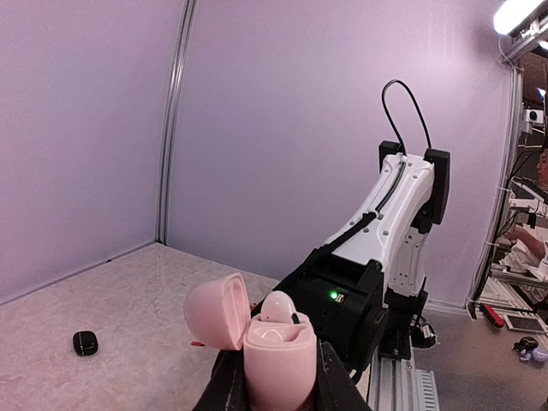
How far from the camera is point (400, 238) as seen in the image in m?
0.276

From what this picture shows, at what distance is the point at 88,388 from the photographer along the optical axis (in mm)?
334

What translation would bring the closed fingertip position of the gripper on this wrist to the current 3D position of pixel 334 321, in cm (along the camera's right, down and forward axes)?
(4.1, 3.2, 11.0)

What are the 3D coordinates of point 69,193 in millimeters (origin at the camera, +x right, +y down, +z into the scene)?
(-505, -33, 628)

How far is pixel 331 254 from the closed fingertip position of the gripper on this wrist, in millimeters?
163

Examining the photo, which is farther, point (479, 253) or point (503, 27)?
point (479, 253)

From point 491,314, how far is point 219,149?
0.940m

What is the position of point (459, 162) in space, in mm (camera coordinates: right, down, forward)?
(486, -116, 691)

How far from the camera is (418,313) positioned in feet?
1.872

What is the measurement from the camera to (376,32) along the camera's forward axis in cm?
70.1

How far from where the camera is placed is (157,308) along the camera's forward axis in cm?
59.0

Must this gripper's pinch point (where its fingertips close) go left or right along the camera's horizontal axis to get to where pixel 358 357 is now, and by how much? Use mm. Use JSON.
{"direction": "right", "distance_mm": 64}

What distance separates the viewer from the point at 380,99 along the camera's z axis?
0.733 meters

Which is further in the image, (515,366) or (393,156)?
(515,366)

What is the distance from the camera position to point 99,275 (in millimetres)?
667

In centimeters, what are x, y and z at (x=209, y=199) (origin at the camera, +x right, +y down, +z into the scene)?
(-20.8, -2.3, 94.6)

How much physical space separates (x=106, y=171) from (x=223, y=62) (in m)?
0.476

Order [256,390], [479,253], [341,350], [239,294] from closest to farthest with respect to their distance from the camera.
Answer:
[256,390], [239,294], [341,350], [479,253]

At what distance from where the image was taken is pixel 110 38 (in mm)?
618

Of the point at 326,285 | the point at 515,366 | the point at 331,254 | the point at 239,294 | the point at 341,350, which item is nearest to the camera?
the point at 239,294

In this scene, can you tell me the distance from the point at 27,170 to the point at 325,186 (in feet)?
2.456

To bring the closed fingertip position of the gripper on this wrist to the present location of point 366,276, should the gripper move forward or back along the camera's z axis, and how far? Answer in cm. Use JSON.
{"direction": "forward", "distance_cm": 12.7}

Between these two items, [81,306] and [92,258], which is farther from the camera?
[92,258]

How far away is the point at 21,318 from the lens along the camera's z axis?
42.0 cm

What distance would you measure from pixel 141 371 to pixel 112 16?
2.642 ft

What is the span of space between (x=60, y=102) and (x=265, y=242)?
682 millimetres

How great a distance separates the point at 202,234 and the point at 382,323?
831 mm
